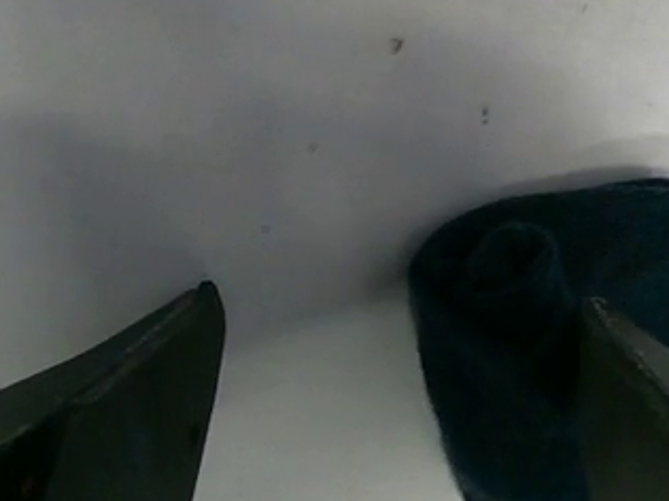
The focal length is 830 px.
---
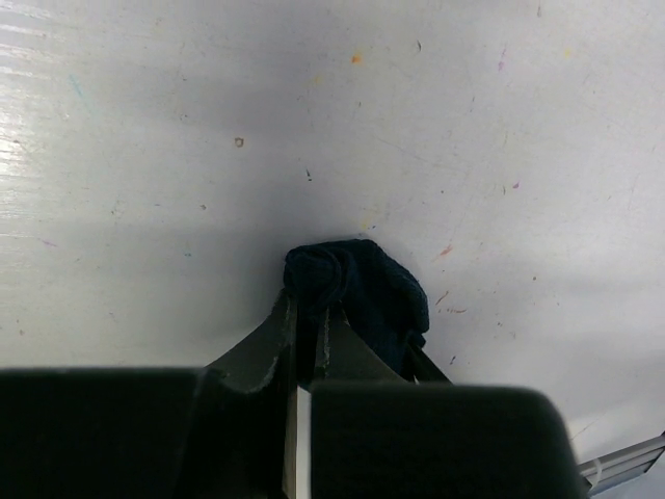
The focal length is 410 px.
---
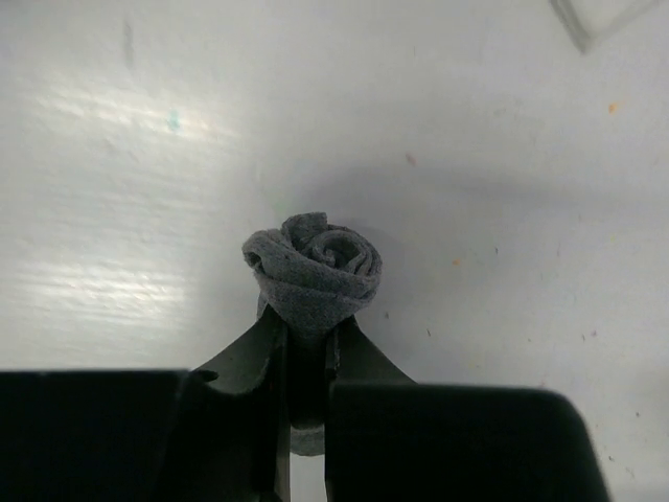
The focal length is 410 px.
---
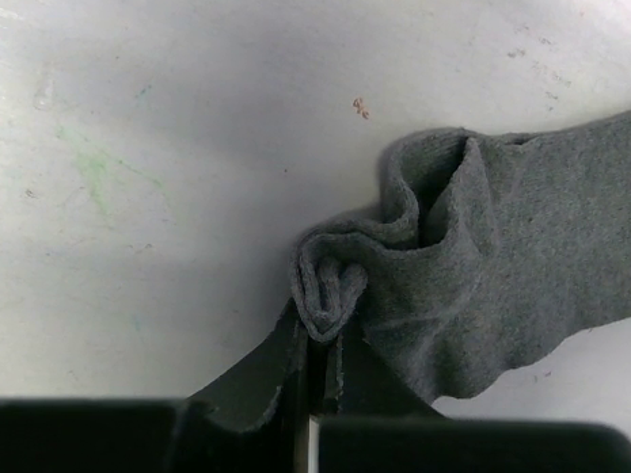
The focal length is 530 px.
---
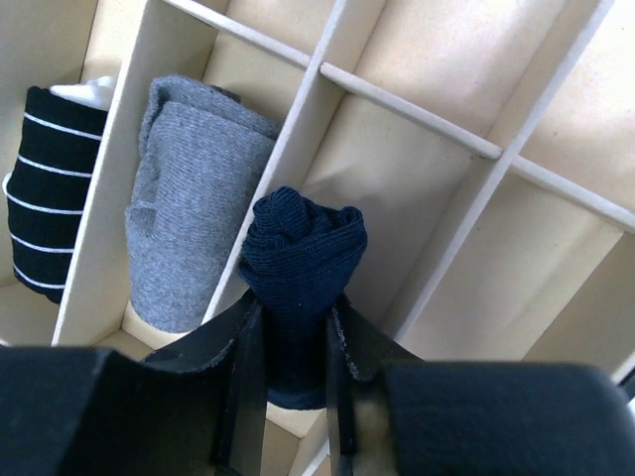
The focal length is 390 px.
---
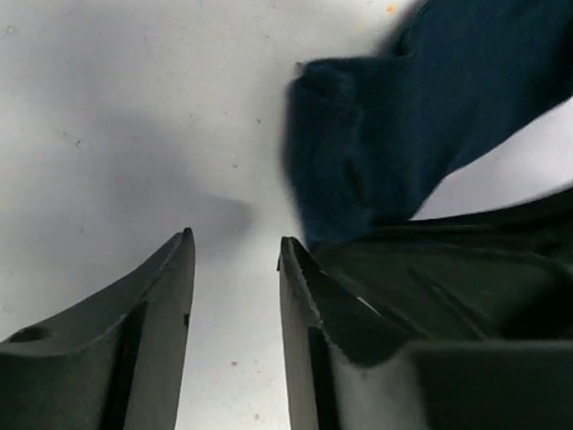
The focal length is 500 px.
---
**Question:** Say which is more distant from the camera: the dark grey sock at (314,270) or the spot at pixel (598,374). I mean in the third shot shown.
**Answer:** The spot at pixel (598,374)

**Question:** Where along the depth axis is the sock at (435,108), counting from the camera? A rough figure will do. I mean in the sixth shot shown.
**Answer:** 20 cm

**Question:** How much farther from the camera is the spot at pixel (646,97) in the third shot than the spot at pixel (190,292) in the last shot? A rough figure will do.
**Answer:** 4 cm

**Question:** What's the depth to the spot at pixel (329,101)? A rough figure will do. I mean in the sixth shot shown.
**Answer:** 18 cm

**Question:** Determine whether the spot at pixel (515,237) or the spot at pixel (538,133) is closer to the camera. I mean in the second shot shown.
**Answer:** The spot at pixel (538,133)

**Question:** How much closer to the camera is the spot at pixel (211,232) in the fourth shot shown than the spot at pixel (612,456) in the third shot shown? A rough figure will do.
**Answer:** 11 cm

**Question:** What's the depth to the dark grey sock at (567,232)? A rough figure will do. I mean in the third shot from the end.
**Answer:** 17 cm

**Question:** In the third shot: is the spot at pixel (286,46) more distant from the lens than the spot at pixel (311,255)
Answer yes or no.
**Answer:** Yes

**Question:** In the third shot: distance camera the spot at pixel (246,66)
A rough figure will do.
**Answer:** 17 cm

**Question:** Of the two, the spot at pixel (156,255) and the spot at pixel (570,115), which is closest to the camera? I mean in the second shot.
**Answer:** The spot at pixel (156,255)

